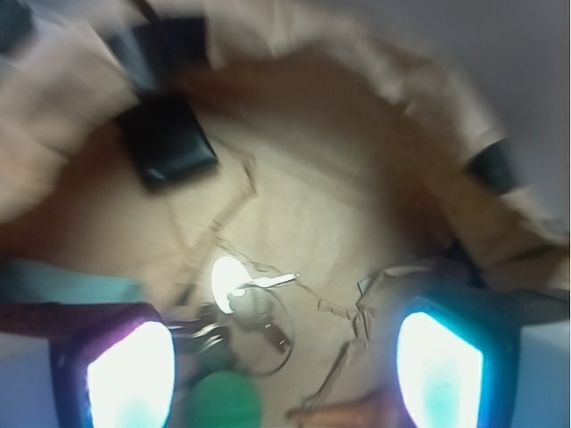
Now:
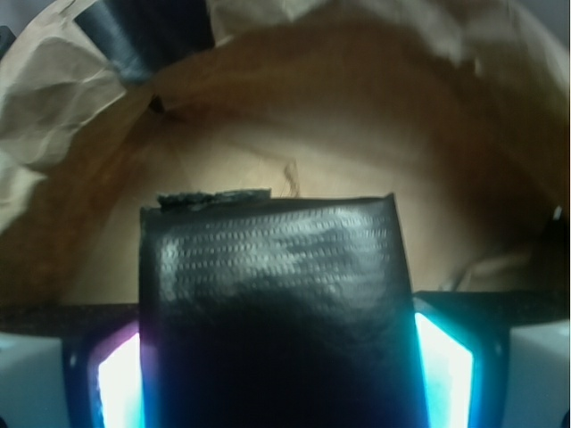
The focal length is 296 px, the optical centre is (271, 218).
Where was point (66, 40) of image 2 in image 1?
[97, 55]
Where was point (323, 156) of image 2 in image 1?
[283, 157]
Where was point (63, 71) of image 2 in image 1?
[91, 78]
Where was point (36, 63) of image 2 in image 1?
[70, 69]
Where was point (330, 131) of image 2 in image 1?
[292, 138]
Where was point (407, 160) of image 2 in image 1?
[350, 171]
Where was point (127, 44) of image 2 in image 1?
[143, 63]
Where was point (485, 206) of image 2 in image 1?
[406, 217]
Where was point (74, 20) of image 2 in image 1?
[104, 38]
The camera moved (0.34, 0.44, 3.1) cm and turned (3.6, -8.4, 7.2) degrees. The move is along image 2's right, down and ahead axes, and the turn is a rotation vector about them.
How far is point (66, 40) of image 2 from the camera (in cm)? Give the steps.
In image 1: (97, 55)
Lens distortion: too large to triangulate
Depth ≈ 6.6 cm
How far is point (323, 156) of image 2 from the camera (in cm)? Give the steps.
In image 1: (283, 157)
Lens distortion: small
Corrected for the turn = (283, 157) rotated by (-3.6, 8.4, -7.2) degrees = (320, 172)
Parallax in y = 172 − 156 = 16 px
Pixels from centre = 172 − 218 = -46 px
Depth = (focal length × move down − pixels from centre × move ahead) ÷ parallax = (296 × 0.44 − (-46) × 3.1) ÷ 16 = (130.24 − (-142.6)) ÷ 16 = 272.84 ÷ 16 = 17.1 cm
